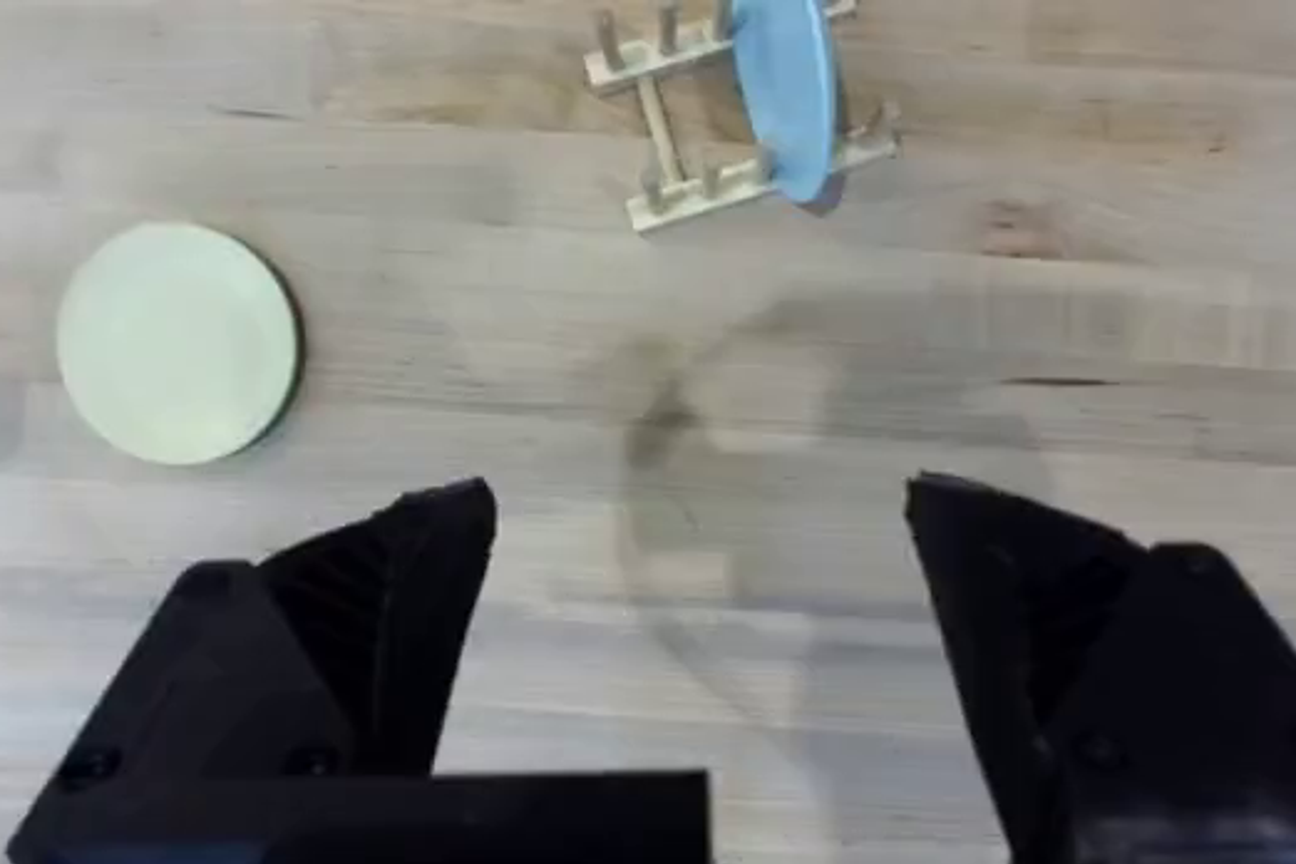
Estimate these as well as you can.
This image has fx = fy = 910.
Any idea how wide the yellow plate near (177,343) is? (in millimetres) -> 122 millimetres
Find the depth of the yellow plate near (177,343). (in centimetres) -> Somewhere near 44 centimetres.
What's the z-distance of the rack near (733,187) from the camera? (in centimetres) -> 42 centimetres or so.
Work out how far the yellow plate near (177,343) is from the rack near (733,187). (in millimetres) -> ~278 millimetres
